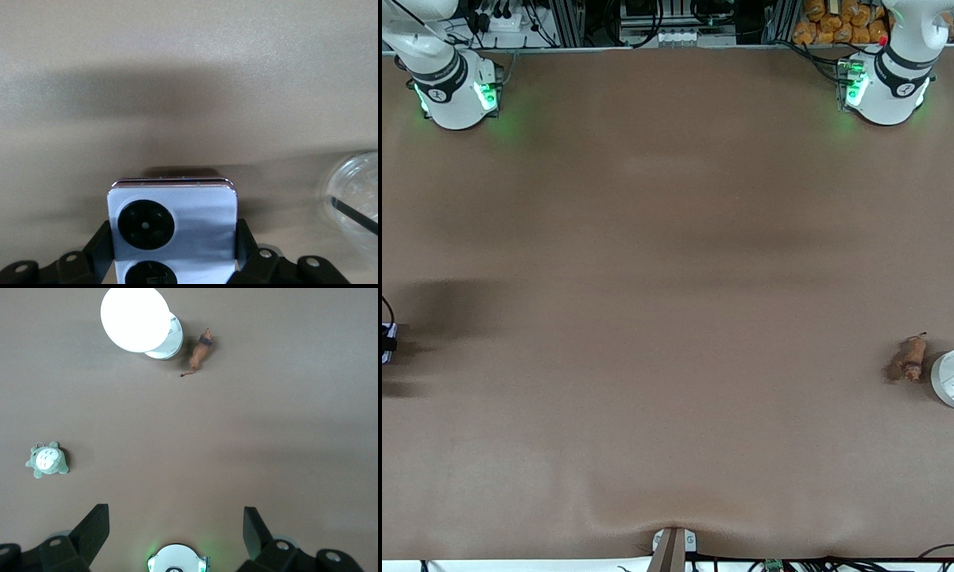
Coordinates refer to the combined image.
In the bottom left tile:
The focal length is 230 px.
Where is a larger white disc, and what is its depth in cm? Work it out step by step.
Pixel: (135, 318)
Edge pixels: (101, 320), (170, 320)
Apparent size = 170 - 101 = 69 px
Actual size ≈ 11.5 cm
Distance = focal length · actual size / apparent size = 230 · 11.5 / 69 = 38.3 cm
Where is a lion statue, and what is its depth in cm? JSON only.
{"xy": [200, 352], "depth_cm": 55.3}
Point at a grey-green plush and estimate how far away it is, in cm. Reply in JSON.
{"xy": [48, 459], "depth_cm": 61.9}
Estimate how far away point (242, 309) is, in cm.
58.5
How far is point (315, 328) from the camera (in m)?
0.59
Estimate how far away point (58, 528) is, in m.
0.73
